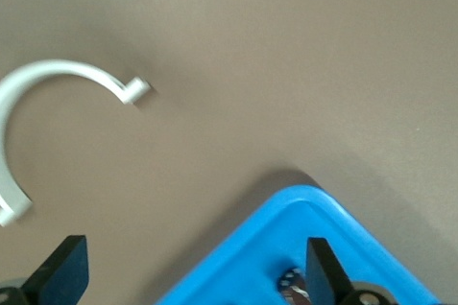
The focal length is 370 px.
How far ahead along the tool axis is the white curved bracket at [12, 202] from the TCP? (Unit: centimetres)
~19.0 cm

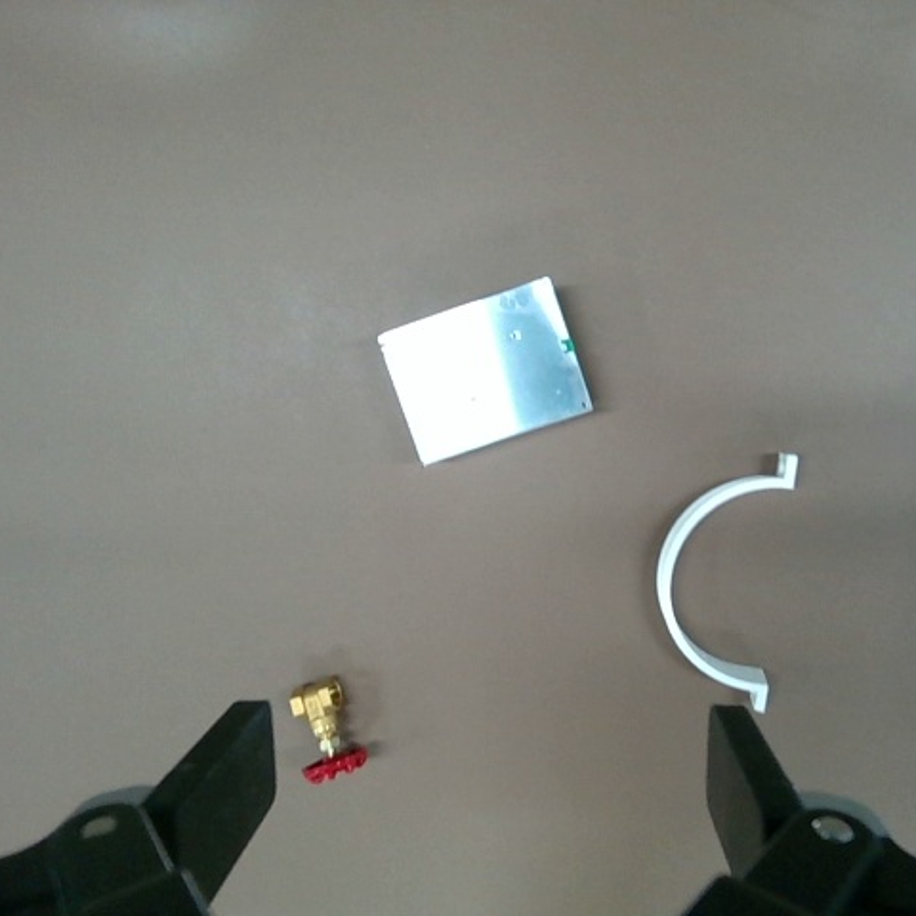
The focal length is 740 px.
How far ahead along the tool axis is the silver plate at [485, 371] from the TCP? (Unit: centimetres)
~37.3 cm

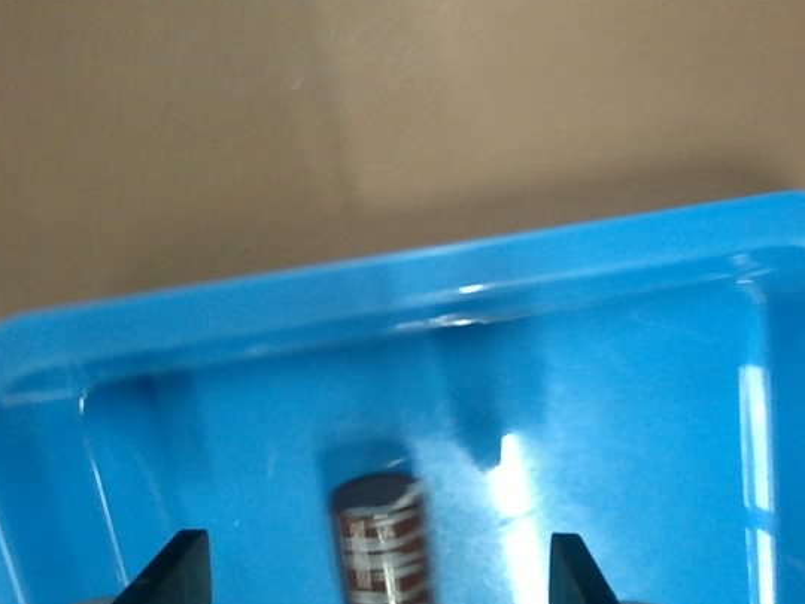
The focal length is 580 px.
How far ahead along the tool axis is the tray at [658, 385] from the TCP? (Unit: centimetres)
~2.1 cm

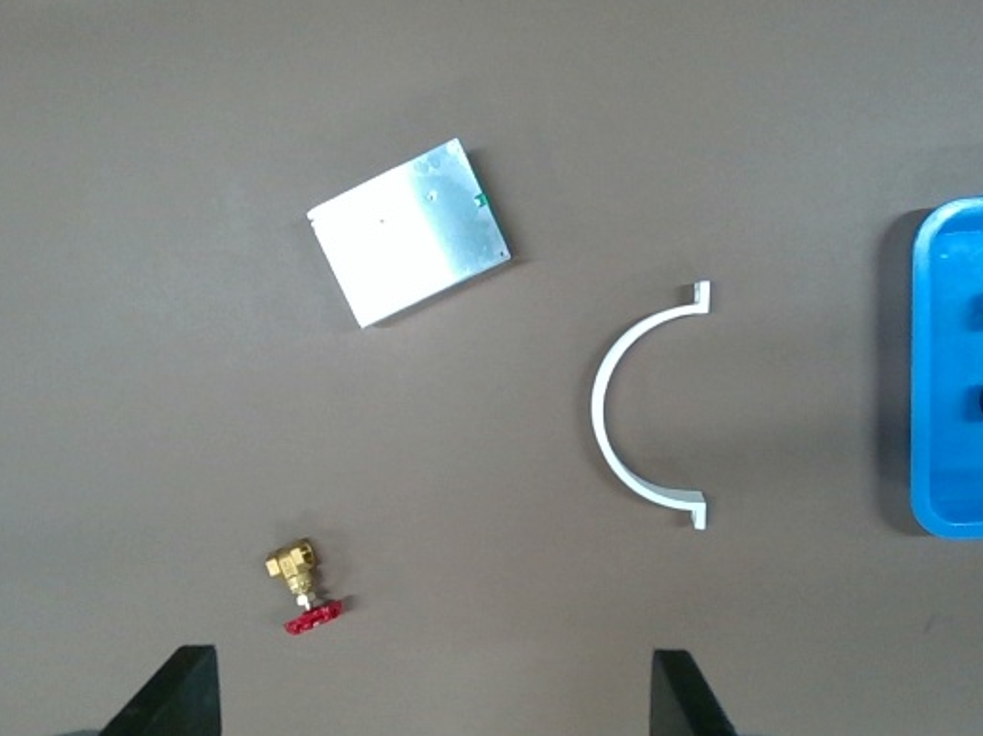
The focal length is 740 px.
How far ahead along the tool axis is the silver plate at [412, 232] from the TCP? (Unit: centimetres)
~41.5 cm

